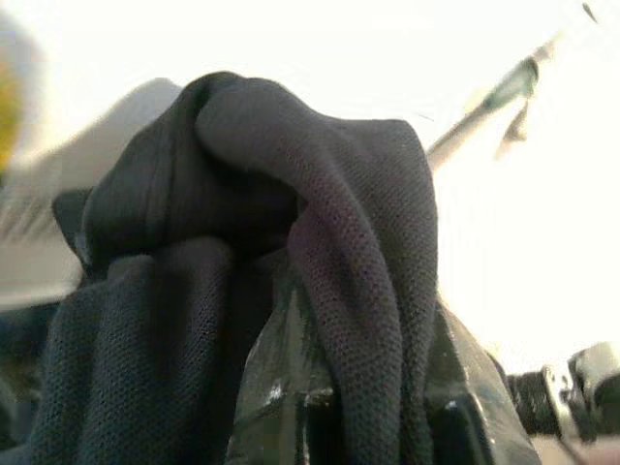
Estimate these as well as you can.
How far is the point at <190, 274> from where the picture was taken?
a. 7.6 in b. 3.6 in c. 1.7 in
b
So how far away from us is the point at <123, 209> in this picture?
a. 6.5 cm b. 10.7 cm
b
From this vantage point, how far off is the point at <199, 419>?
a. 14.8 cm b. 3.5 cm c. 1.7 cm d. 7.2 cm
d
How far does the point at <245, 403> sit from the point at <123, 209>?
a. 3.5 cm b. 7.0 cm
b
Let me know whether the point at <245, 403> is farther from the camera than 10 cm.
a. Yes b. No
b
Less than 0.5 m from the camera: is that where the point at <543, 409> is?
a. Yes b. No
a
